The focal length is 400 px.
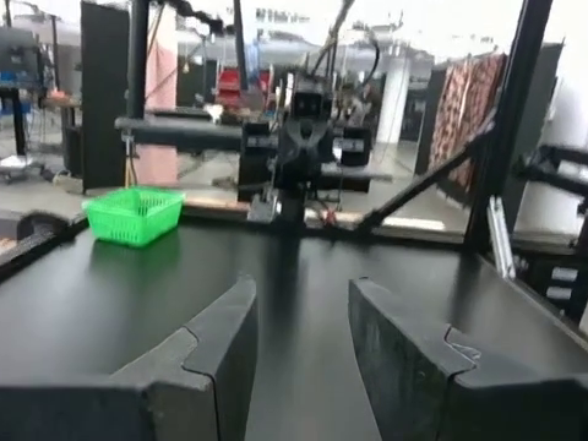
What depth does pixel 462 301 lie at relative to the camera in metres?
0.571

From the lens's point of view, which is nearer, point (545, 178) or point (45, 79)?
point (545, 178)

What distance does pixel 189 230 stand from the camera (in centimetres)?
71.7

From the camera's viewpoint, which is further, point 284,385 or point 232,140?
point 232,140

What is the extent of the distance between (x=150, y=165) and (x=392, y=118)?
9.448 ft

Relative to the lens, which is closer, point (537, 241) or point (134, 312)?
point (134, 312)

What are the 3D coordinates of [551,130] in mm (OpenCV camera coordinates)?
(2661, -932, 4263)

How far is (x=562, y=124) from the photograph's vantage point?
4.161 m

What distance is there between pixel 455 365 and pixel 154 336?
39.6cm

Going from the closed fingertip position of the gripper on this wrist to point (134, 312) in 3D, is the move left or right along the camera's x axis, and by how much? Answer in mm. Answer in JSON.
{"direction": "left", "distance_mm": 186}

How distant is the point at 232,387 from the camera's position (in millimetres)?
71

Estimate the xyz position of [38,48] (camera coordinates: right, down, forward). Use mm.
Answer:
(-2469, -1663, 3662)

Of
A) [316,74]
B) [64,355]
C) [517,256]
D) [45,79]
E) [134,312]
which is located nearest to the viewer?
[64,355]

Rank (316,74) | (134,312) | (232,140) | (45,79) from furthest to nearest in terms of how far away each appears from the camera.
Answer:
(45,79), (232,140), (316,74), (134,312)

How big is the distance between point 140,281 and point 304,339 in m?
0.237

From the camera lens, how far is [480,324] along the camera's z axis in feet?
1.690

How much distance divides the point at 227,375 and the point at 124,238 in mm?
601

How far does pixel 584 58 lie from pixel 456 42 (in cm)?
117.6

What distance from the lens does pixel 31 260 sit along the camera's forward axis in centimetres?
53.4

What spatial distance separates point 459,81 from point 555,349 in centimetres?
487.3

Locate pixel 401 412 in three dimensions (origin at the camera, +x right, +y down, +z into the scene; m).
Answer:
(0.020, 0.036, 0.075)

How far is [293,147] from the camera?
0.569 meters

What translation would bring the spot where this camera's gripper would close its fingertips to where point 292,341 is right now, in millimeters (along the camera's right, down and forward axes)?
(-6, 111, 320)

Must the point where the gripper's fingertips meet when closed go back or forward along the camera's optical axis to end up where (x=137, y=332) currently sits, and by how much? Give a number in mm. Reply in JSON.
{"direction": "forward", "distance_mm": 296}

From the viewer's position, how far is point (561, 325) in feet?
1.764

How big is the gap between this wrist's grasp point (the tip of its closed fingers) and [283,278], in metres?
0.471

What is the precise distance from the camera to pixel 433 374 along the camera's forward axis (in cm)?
6.3
